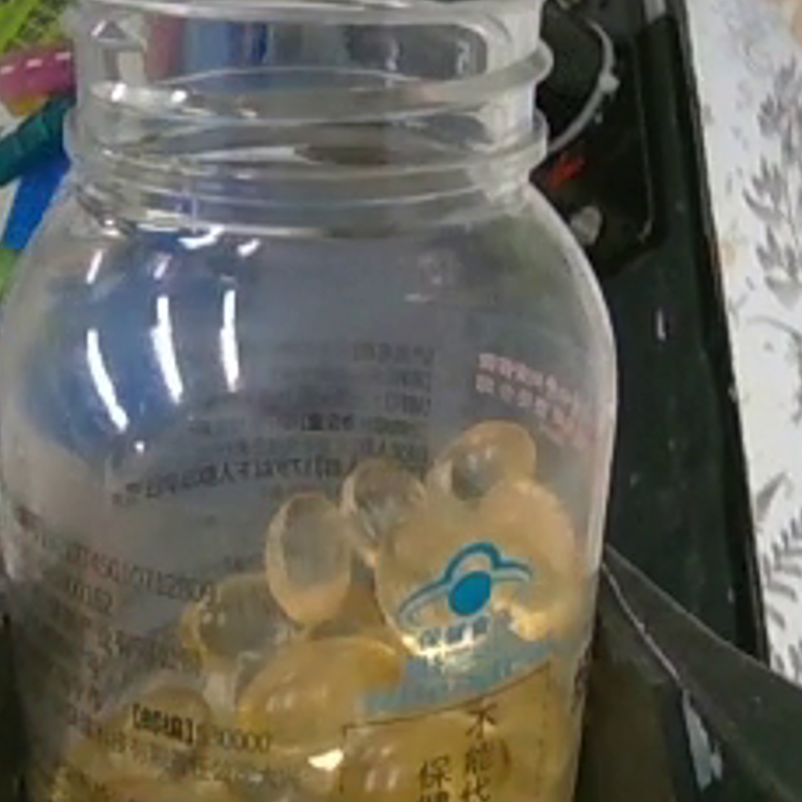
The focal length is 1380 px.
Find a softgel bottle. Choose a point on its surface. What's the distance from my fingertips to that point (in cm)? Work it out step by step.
Where the fingertips would meet: pixel (310, 553), depth ≈ 14.9 cm
Softgel bottle: pixel (302, 344), depth ≈ 9.6 cm
Ahead = object depth − fingertip depth = 9.6 − 14.9 = -5.3 cm
Right of the fingertips ≈ 0.0 cm
Down from the fingertips ≈ -2.1 cm
Total distance = √(ahead² + right² + down²) = √((-5.3)² + 0.0² + (-2.1)²) = 5.7 cm
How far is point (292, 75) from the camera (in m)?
0.09
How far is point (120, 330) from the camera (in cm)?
9.9
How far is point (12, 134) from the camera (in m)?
1.05
